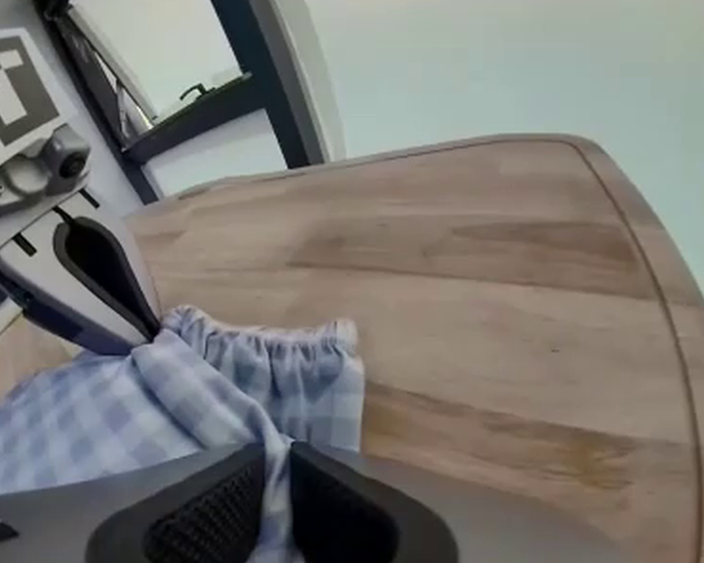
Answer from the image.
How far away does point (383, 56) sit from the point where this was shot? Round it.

About 61 cm.

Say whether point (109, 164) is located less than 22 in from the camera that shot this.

No.

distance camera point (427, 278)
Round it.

About 18 cm.

